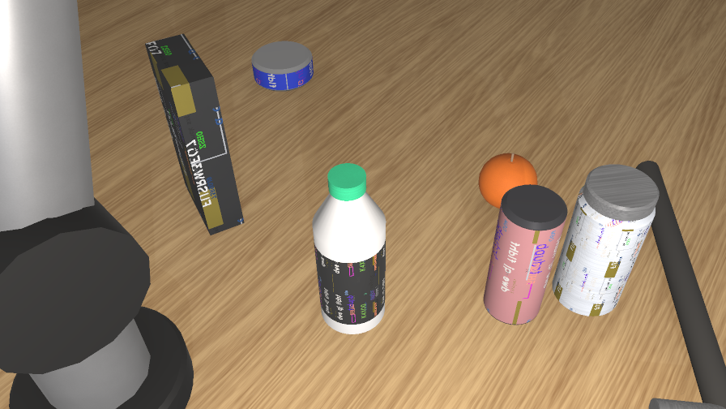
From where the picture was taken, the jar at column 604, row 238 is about 512 mm away.
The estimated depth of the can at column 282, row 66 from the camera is 852 mm.
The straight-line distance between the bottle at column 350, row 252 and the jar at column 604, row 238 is 209 mm.
